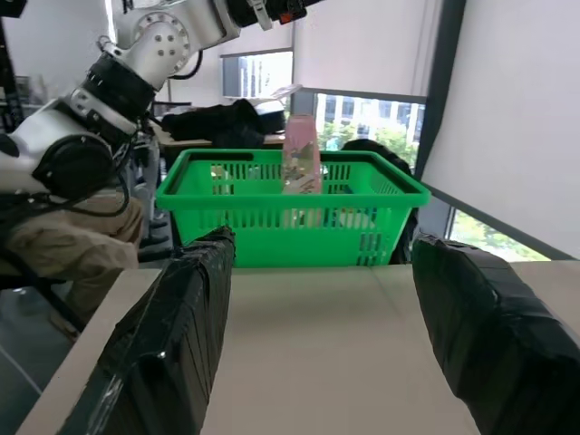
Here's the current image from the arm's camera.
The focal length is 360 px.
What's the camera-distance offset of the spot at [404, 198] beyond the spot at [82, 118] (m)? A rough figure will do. The additional distance from the camera to the spot at [404, 198], beyond the spot at [82, 118], is 0.21 m.
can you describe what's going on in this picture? a green plastic basket sits on a pale tabletop, with a pinkish see-through item standing up in it and two black gripper fingers in the foreground. a white and black robot arm reaches in from the left, and someone in tan trousers is sitting behind it. the background looks like an office with big windows and pale blinds.
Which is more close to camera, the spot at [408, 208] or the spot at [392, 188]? Between the spot at [408, 208] and the spot at [392, 188], the one that comes first in depth is the spot at [408, 208].
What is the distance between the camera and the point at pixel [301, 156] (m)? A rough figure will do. Looking through the camera, the point at pixel [301, 156] is about 0.62 m away.
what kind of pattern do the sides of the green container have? they have rows of slot-shaped openings, like a shopping basket.
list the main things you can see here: green basket, pinkish clear item, robot arm, black gripper fingers, tabletop, seated person, windows, blinds
